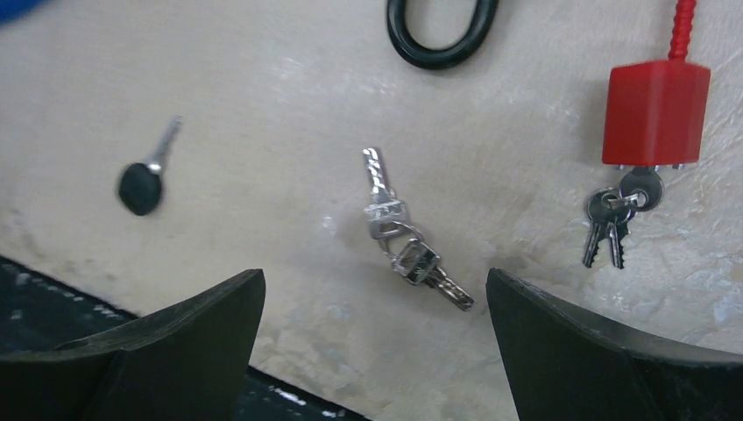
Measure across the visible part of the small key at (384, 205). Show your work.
Physical size ≈ 4.2 cm
Opposite edges: (372, 148), (392, 237)
Apparent size = √((392 − 372)² + (237 − 148)²) = 91 px
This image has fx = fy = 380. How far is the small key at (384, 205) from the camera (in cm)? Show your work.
Depth = focal length × physical size ÷ apparent size = 380 × 4.2 ÷ 91 = 17.5 cm
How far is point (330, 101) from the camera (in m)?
0.173
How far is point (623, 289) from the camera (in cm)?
15.2
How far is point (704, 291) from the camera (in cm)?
14.3
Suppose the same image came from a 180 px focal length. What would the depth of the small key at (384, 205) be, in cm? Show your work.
Depth = focal length × physical size ÷ apparent size = 180 × 4.2 ÷ 91 = 8.3 cm
